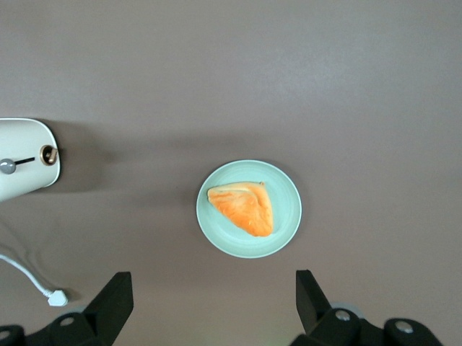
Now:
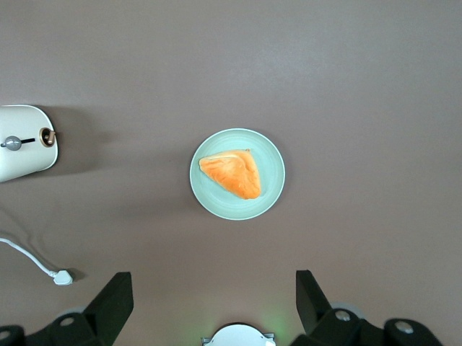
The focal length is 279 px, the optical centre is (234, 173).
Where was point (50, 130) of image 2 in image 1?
[53, 148]
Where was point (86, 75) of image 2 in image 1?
[95, 91]
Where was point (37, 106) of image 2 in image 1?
[41, 120]
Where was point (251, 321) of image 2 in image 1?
out of view
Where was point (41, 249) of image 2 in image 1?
[38, 266]
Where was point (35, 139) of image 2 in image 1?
[34, 158]
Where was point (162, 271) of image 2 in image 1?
[161, 301]
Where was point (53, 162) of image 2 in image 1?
[55, 179]
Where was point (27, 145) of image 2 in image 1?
[25, 165]
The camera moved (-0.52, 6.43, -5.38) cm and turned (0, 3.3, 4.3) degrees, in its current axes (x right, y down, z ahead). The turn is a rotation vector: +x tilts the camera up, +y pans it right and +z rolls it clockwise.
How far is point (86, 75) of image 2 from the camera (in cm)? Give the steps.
In image 1: (95, 91)
Lens distortion: small
Without the rotation = (95, 91) rotated by (0, -3.3, -4.3) degrees = (68, 100)
Disparity in y = 100 - 75 = 25 px
Pixels from centre = 100 - 173 = -73 px
Depth = (focal length × move down - pixels from centre × move ahead) / disparity = (279 × 6.43 - (-73) × (-5.38)) / 25 = (1793.97 - 392.74) / 25 = 1401.23 / 25 = 56.0 cm
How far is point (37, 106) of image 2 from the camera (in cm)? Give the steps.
In image 1: (41, 120)
Lens distortion: small
Without the rotation = (41, 120) rotated by (0, -3.3, -4.3) degrees = (13, 134)
Disparity in y = 134 - 106 = 28 px
Pixels from centre = 134 - 173 = -39 px
Depth = (focal length × move down - pixels from centre × move ahead) / disparity = (279 × 6.43 - (-39) × (-5.38)) / 28 = (1793.97 - 209.82) / 28 = 1584.15 / 28 = 56.6 cm
